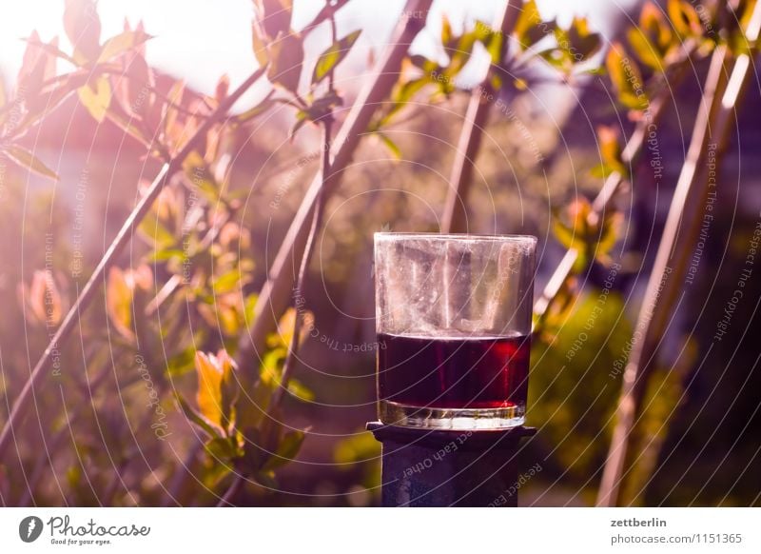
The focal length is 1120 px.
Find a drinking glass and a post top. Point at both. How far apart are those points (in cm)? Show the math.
Drinking glass: at (453, 329), depth ≈ 52.2 cm
Post top: at (451, 435), depth ≈ 51.0 cm
Offset across the image ≈ 4.8 cm
Depth offset = 52.2 − 51.0 = 1.2 cm
Straight-line distance = √(offset across the image² + depth offset²) = √(4.8² + 1.2²) = 4.9 cm
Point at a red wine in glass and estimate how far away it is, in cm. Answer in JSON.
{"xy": [454, 371], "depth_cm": 51.3}
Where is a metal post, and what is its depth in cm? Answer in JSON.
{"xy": [449, 465], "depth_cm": 52.1}
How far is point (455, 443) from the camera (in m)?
0.513
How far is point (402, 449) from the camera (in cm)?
52.2
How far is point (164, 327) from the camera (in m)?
0.628
